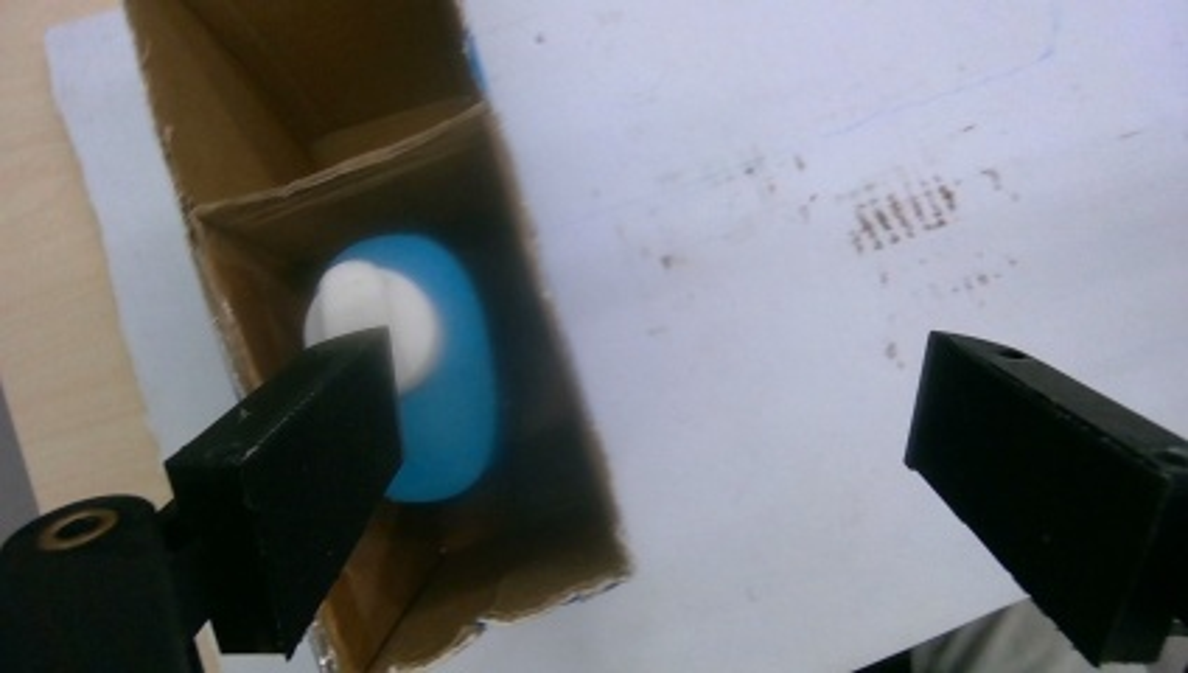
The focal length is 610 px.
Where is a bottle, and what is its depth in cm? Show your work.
Pixel: (458, 379)
Edge pixels: (354, 245), (477, 478)
Size in pixels = sqrt((477 - 354)**2 + (478 - 245)**2) = 263 px
Actual size ~ 8.1 cm
Distance from the camera = focal length * actual size / size in pixels = 610 * 8.1 / 263 = 18.8 cm
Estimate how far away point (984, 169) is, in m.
0.375
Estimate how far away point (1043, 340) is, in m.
0.367
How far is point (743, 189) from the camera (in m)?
0.364
